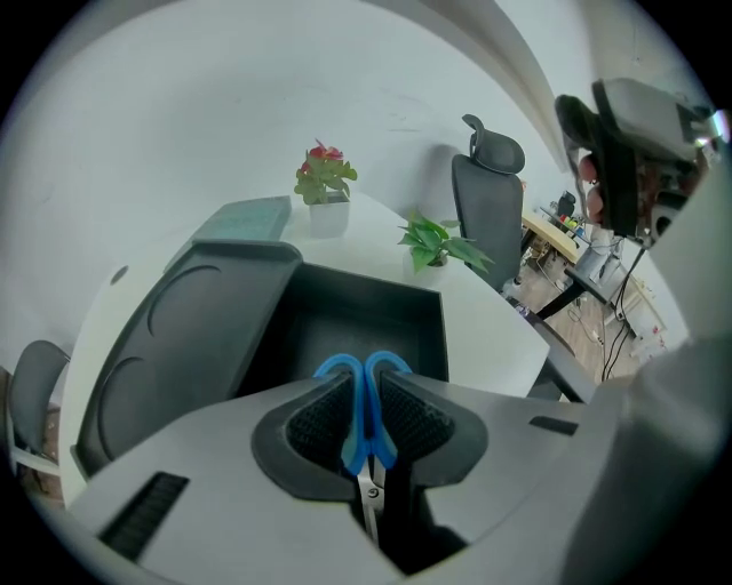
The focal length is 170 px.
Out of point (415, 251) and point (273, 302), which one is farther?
point (415, 251)

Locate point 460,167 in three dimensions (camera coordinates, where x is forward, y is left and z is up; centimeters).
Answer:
(36.5, -24.7, 32.5)

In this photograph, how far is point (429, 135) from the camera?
46.2 cm

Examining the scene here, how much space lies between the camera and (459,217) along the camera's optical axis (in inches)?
16.52

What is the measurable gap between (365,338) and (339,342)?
0.027m

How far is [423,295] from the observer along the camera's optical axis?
15.5 centimetres

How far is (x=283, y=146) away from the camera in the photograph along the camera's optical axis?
0.319 m

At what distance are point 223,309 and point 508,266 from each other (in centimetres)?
85.0

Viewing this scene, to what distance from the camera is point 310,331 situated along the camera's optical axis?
17.1 centimetres

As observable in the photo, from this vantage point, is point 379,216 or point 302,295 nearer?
point 302,295

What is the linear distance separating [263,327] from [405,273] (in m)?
0.192

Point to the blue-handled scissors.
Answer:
[364, 393]

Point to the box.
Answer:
(367, 315)

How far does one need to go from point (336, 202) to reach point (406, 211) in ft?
1.637

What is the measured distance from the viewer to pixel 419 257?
0.176 m

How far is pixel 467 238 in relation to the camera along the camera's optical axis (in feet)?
1.431

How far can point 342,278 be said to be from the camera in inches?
6.26

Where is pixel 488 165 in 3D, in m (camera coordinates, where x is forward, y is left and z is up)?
(0.415, -0.396, 0.407)

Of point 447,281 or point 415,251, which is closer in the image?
point 415,251
